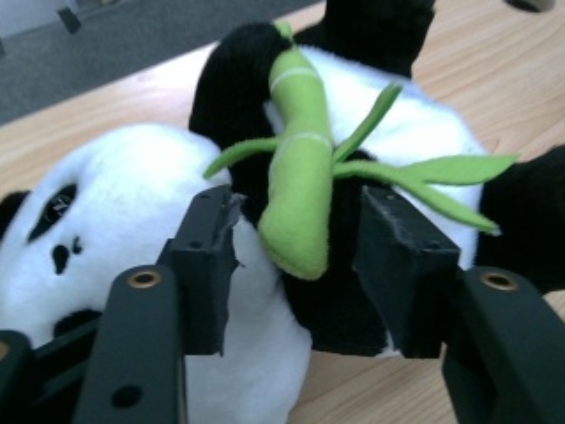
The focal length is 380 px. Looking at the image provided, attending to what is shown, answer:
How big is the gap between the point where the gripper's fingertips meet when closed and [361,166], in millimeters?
26

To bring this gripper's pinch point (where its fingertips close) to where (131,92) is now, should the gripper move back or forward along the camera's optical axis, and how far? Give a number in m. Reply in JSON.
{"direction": "forward", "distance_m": 0.165}

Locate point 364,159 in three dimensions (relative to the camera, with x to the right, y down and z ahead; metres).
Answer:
(0.026, -0.016, 0.123)

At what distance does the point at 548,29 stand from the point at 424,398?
1.068ft

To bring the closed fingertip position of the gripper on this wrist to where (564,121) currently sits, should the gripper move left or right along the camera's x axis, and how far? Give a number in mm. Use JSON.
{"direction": "right", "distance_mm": 201}

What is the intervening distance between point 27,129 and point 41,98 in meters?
1.04

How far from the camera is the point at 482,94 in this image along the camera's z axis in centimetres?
29.7

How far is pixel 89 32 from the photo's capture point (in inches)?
48.66

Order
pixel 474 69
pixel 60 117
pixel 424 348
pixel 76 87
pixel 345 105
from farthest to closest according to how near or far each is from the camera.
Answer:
pixel 76 87, pixel 474 69, pixel 60 117, pixel 345 105, pixel 424 348

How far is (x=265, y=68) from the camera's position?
139 millimetres

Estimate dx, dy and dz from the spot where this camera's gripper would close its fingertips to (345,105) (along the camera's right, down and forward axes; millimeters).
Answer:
(20, -40, 27)

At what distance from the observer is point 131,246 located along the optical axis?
10.5cm

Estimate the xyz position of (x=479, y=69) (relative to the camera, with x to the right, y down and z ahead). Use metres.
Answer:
(0.154, -0.112, 0.309)

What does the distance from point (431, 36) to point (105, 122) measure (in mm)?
270

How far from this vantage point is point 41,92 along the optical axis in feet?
3.62

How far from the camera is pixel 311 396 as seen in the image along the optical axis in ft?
0.63

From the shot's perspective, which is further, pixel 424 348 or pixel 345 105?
pixel 345 105

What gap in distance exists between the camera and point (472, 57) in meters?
0.32

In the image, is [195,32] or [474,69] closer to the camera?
[474,69]

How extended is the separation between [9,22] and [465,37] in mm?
1501

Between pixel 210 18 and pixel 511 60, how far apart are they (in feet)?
3.96

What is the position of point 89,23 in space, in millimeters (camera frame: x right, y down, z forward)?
(-659, -641, 1258)

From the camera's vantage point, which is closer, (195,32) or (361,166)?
(361,166)

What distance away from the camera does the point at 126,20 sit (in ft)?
4.18

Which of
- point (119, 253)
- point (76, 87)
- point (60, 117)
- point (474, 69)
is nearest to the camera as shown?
point (119, 253)

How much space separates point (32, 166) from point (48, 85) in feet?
3.58

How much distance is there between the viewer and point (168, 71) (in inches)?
11.41
